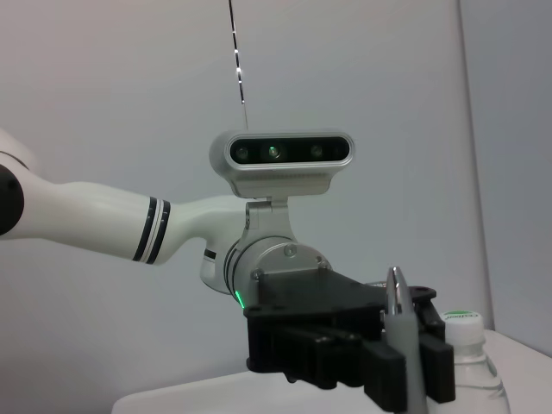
> So how far away from us is the spot at x=178, y=195 in this picture? No need to be exact.
Approx. 779 mm
> Estimate how far from the lens the spot at x=91, y=239 is. No need to be exact.
Approx. 402 mm
> How far from the spot at x=128, y=291 is the spot at x=197, y=379? No need to be exact.
Approx. 173 mm
> How far do you reckon the spot at x=112, y=242 is from the spot at x=91, y=239? No need to be exact.
Approx. 15 mm
